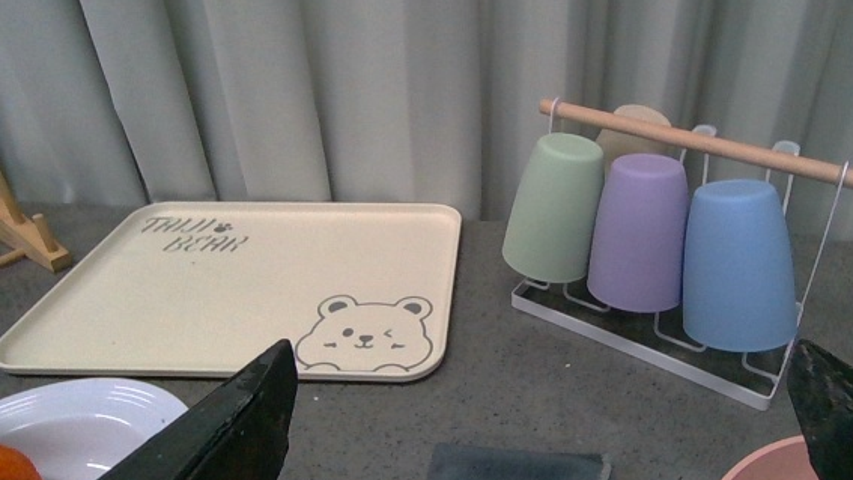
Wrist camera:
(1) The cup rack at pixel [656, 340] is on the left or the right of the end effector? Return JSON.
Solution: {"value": "right"}
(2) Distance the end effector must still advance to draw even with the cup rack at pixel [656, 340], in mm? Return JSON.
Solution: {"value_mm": 301}
